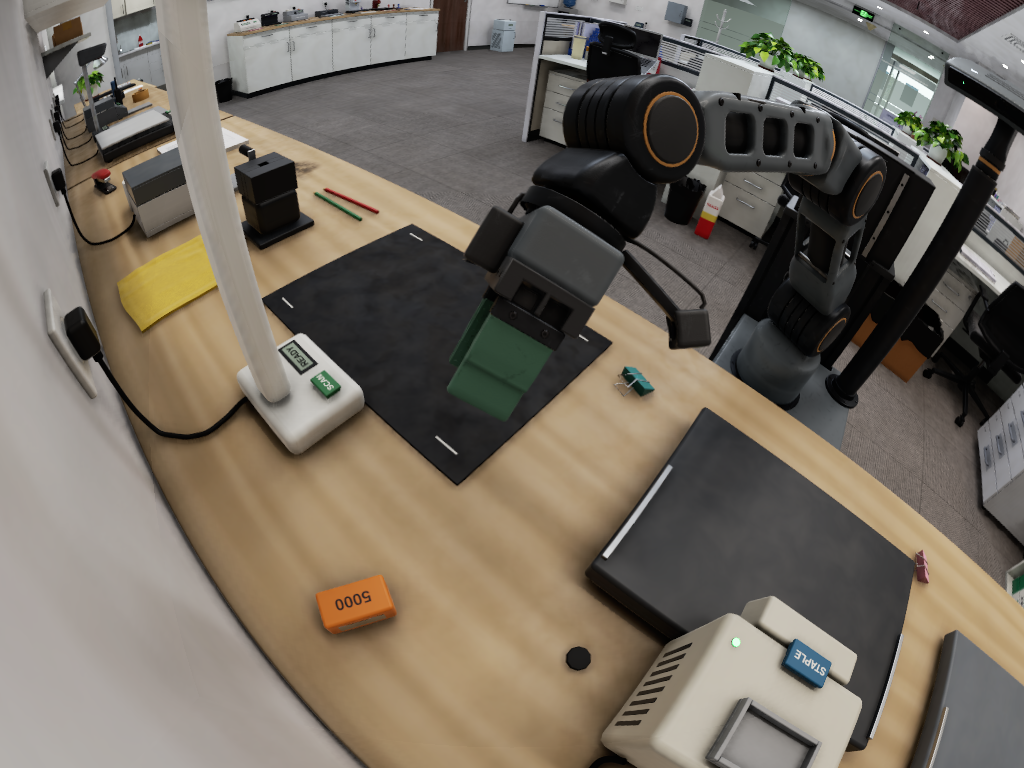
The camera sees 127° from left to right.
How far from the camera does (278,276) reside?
0.623m

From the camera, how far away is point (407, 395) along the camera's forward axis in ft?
1.646

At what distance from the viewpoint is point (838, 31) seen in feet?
18.454

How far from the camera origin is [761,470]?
44.8 cm

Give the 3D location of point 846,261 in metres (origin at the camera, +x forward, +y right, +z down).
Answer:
(0.521, 0.474, -0.174)

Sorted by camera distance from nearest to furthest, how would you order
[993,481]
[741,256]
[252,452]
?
1. [252,452]
2. [993,481]
3. [741,256]

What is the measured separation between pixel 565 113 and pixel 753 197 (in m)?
2.990

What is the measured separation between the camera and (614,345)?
601 millimetres

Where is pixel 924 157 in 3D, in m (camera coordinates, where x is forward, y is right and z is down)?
(1.902, 2.696, -1.480)

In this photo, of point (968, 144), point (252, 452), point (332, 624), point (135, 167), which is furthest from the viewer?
point (968, 144)

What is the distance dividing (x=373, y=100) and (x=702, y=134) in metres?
4.895

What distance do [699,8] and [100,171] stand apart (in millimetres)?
9299

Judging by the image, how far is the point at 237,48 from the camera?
3696 mm

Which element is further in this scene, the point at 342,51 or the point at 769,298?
the point at 342,51

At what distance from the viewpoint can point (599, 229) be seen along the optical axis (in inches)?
9.58

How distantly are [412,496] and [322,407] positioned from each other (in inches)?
5.03

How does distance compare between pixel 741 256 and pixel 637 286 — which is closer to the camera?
pixel 637 286

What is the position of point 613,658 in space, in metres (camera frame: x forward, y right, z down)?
(0.343, 0.087, 0.236)

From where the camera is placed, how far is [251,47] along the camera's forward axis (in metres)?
3.673

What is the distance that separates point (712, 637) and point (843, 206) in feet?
1.432

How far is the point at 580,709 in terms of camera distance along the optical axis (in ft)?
1.022

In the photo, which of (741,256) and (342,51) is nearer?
(741,256)

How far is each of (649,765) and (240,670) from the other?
11.27 inches
